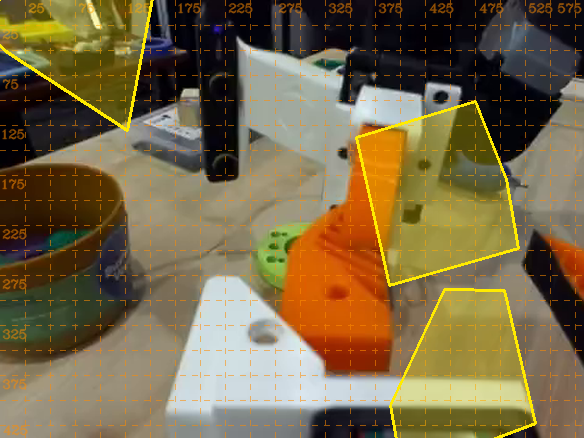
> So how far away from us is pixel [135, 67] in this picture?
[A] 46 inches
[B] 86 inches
A
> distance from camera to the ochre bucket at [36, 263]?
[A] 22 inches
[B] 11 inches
B
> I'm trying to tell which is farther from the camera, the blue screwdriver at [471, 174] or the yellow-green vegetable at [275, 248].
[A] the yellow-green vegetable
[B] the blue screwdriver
B
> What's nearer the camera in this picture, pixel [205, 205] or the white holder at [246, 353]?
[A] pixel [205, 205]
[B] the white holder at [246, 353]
B
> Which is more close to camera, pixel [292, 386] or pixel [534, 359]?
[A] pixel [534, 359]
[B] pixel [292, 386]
B
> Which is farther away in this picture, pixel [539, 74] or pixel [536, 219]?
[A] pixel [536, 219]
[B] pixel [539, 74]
A
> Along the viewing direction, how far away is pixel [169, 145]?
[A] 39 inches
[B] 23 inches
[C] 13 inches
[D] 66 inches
B
